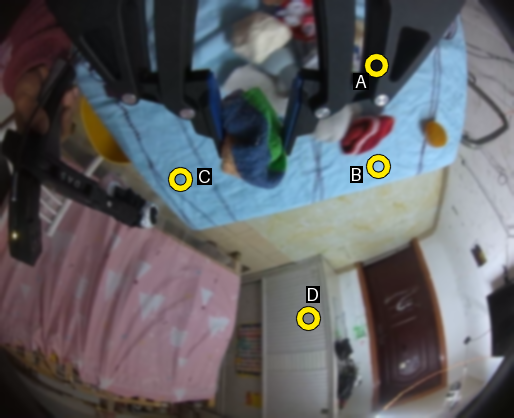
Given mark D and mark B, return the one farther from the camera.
mark D

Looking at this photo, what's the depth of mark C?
12.0in

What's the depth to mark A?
1.8in

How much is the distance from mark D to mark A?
81.7in

